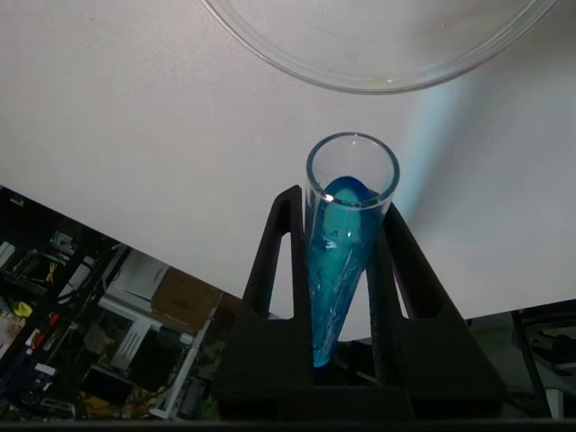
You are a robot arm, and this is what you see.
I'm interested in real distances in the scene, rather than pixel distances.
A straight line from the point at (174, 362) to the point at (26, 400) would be 0.88 m long.
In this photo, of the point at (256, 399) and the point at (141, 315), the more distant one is the point at (141, 315).
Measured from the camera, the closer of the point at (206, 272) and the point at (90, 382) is the point at (206, 272).
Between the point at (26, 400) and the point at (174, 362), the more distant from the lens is the point at (174, 362).
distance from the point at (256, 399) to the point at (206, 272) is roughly 0.37 m
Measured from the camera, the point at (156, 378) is 2.73 m away.
